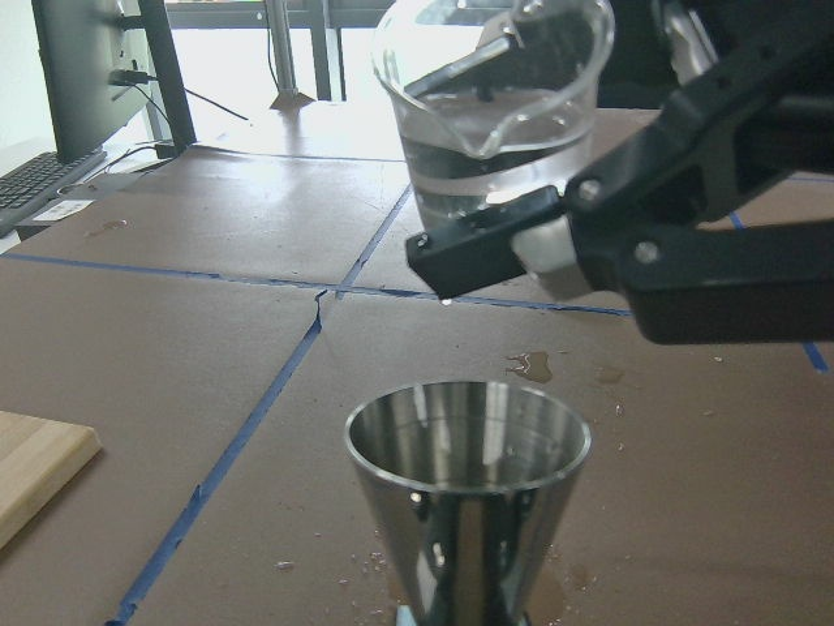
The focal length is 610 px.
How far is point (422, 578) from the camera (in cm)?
17.2
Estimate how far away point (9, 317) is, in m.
0.55
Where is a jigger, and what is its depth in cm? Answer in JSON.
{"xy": [467, 466], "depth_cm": 19.6}
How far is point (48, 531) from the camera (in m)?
0.34
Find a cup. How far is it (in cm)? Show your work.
Pixel: (490, 81)
Edges: (395, 114), (593, 114)
Size in the image = 593 - 395 = 198 px
True size ~ 4.6 cm
Distance = focal length * true size / size in the image = 610 * 4.6 / 198 = 14.2 cm
